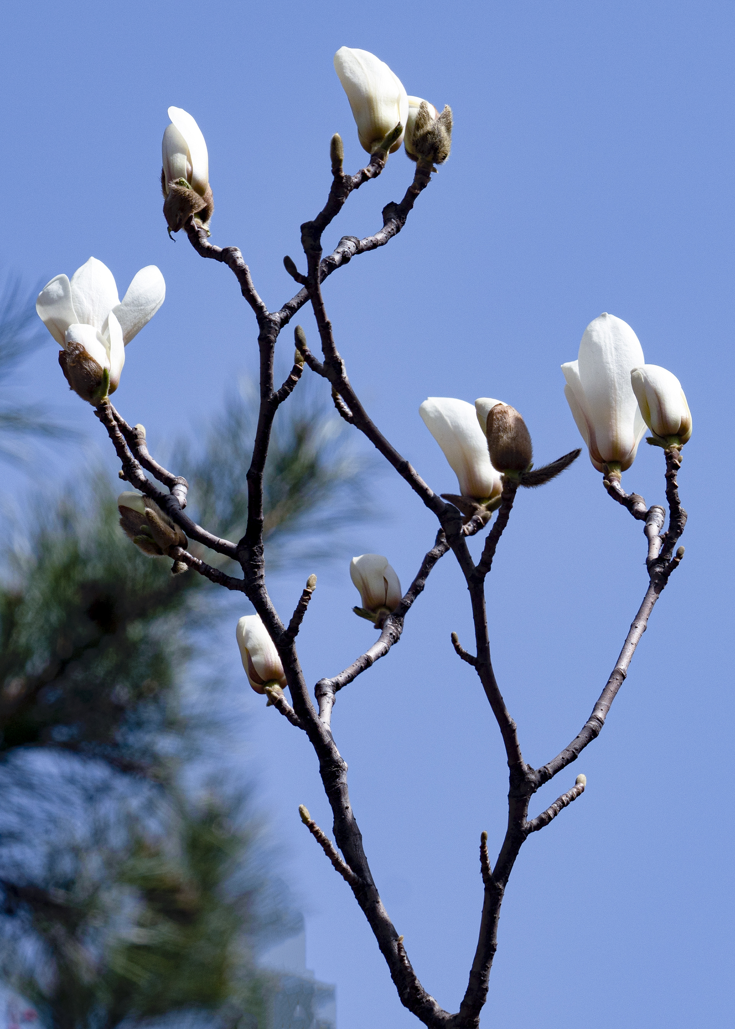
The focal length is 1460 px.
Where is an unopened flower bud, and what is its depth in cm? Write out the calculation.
Position in the image: (185, 173)
Edges: (179, 107), (182, 226)
Span in the image = √((182 − 179)² + (226 − 107)²) = 119 px
Physical span ≈ 5.9 cm
Distance = focal length × physical span ÷ span in the image = 1460 × 5.9 ÷ 119 = 72.4 cm
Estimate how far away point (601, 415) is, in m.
0.750
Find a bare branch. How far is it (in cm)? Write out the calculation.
Position in the image: (497, 527)
Edges: (480, 579), (514, 479)
Span in the image = √((514 − 480)² + (579 − 479)²) = 106 px
Physical span ≈ 4.6 cm
Distance = focal length × physical span ÷ span in the image = 1460 × 4.6 ÷ 106 = 63.4 cm
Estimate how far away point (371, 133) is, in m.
0.747
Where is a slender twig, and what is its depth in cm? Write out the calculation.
Position in the image: (384, 638)
Edges: (320, 716), (448, 545)
Span in the image = √((448 − 320)² + (716 − 545)²) = 214 px
Physical span ≈ 10.9 cm
Distance = focal length × physical span ÷ span in the image = 1460 × 10.9 ÷ 214 = 74.4 cm
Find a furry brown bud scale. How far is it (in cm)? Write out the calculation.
Position in the image: (508, 440)
Edges: (499, 404), (517, 471)
Span in the image = √((517 − 499)² + (471 − 404)²) = 69 px
Physical span ≈ 3.0 cm
Distance = focal length × physical span ÷ span in the image = 1460 × 3.0 ÷ 69 = 63.5 cm
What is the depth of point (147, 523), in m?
0.687
